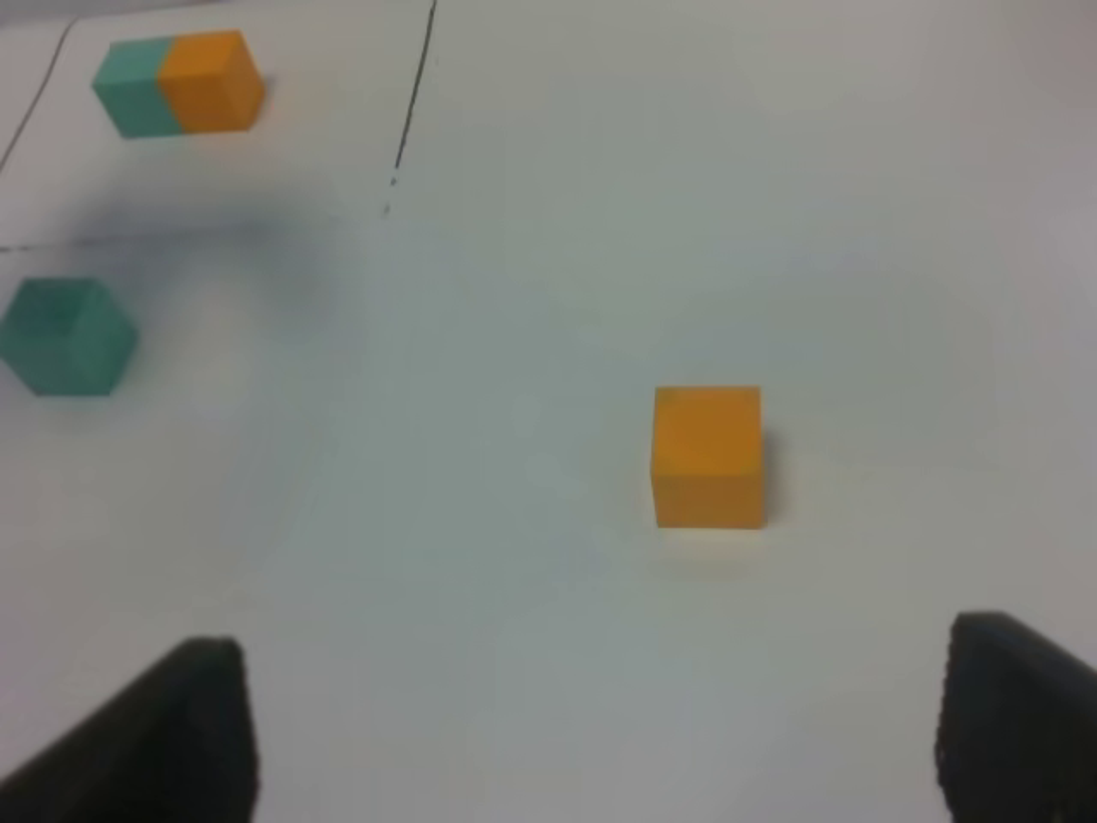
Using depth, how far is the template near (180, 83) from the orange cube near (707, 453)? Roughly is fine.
387 mm
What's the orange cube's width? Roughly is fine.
40 mm
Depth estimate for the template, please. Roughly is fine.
583 mm
